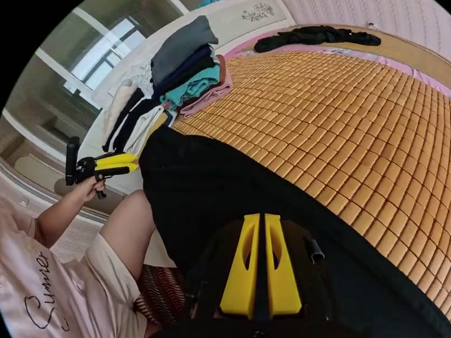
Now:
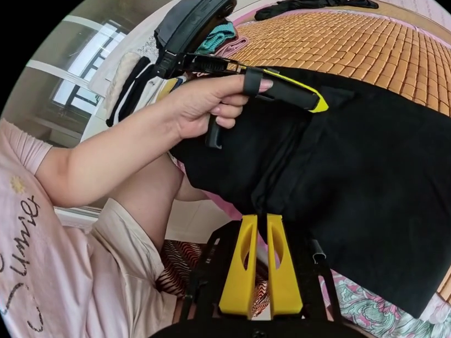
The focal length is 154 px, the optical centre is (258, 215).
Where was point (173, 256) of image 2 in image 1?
[148, 281]
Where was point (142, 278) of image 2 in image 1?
[122, 304]
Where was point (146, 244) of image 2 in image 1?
[126, 276]
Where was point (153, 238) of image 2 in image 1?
[131, 270]
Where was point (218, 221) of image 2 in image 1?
hidden
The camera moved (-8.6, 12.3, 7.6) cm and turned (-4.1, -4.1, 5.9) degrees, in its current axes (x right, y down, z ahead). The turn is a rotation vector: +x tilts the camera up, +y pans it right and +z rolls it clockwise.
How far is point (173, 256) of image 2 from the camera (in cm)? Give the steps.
Same point in image 1: (148, 281)
Lens distortion: too large to triangulate
Depth: about 40.1 cm
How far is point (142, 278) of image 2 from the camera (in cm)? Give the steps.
Same point in image 1: (122, 304)
Lens distortion: too large to triangulate
Depth: about 23.5 cm
